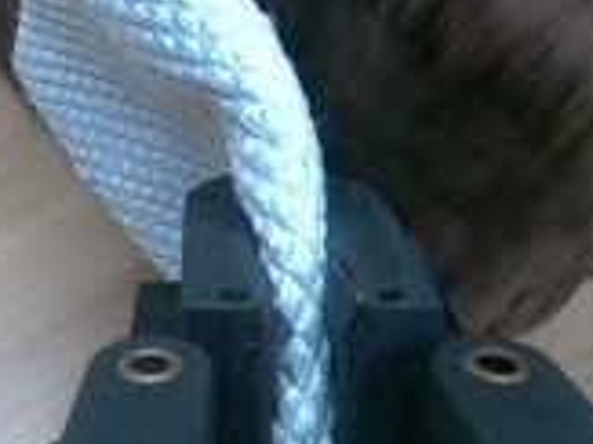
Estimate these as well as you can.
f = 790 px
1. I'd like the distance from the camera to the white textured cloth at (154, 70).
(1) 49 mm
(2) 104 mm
(2)
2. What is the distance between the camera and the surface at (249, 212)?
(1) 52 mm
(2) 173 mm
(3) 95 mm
(3)
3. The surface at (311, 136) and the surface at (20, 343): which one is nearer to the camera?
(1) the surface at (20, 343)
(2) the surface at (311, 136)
(2)
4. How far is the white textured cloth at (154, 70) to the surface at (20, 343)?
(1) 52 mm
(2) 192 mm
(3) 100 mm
(3)
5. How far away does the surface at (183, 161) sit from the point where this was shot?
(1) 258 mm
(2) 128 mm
(2)
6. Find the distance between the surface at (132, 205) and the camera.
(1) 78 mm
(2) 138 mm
(2)
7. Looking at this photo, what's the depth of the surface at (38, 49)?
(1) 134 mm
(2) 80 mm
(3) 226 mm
(1)
